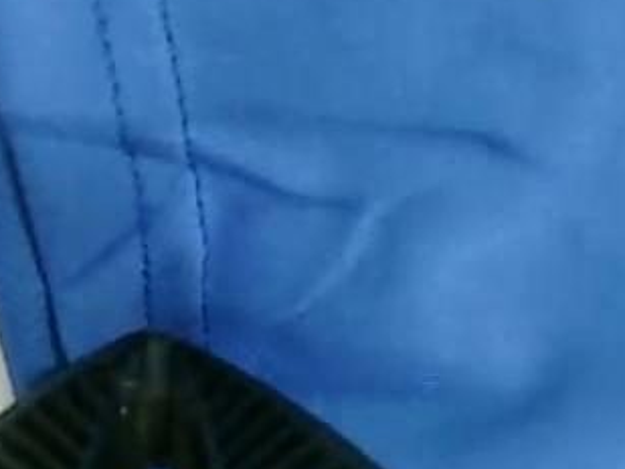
- I'd like the distance from the camera to the point at (441,215).
- The camera is 13 cm from the point at (441,215).
- Tell me how far into the scene the point at (199,269) sits, measured from the camera.
- About 12 cm from the camera.
- Depth of the point at (183,409) from the viewer?
- Depth: 11 cm.
- What's the distance between the point at (199,269) and the point at (510,221)?
- The distance is about 4 cm.
- Let me know the depth of the point at (585,126).
- It's 13 cm away.
